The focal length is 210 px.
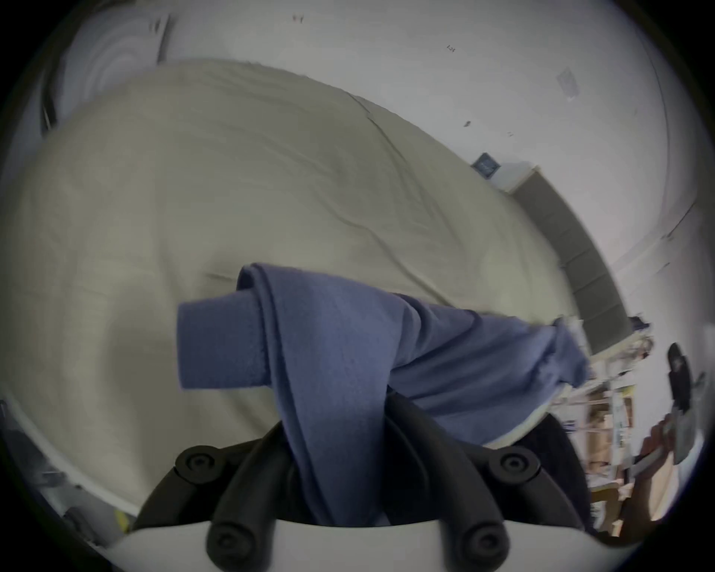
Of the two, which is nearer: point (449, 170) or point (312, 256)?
point (312, 256)

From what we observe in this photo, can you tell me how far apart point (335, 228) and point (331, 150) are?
0.162 m

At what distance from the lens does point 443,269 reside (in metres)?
0.232

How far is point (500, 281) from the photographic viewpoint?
11.44 inches

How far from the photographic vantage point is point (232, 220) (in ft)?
0.475

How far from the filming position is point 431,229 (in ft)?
0.867

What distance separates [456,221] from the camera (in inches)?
12.44

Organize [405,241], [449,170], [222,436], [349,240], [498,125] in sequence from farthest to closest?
[498,125] > [449,170] > [405,241] > [349,240] > [222,436]

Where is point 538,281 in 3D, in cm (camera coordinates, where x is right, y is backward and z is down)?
(46.5, -41.5, -1.3)

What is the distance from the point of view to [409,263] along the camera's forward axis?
20.9 cm

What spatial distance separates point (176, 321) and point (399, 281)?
0.584 ft

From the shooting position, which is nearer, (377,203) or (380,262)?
(380,262)

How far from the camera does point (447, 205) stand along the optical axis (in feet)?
1.100

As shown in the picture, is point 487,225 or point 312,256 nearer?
point 312,256

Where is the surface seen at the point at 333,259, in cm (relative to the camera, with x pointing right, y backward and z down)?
(-2.0, -17.0, -2.3)

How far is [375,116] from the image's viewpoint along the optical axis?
0.515 m

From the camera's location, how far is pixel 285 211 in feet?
0.564

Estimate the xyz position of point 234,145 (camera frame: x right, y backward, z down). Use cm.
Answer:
(-14.5, -18.6, -16.7)

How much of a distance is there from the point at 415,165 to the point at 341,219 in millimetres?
279

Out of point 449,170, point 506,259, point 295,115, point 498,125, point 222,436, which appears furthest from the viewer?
point 498,125

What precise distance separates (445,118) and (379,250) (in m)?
1.120

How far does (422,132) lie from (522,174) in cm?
92.6

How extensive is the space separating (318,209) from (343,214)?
0.025 meters
